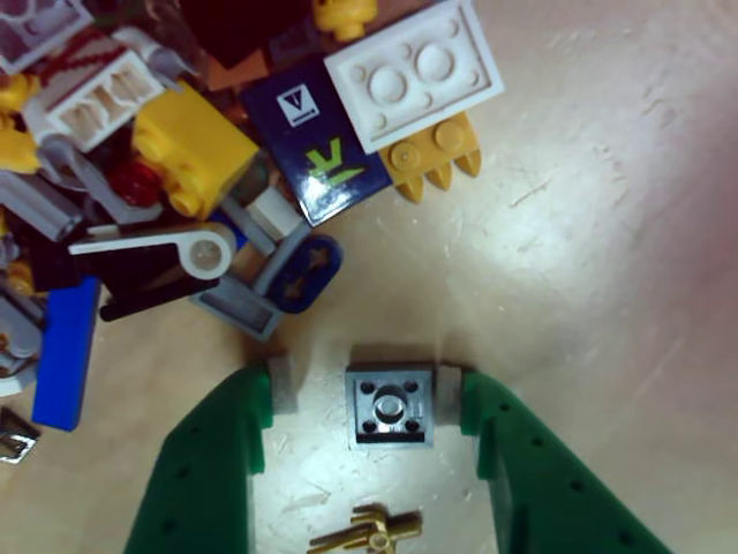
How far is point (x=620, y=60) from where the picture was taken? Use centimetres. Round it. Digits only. 11
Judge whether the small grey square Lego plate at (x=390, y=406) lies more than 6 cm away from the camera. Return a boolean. true
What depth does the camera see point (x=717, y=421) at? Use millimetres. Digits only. 140
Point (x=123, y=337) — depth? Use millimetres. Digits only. 127
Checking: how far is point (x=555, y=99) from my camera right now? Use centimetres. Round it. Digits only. 11
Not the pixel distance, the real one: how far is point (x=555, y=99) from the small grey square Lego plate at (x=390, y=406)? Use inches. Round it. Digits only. 4
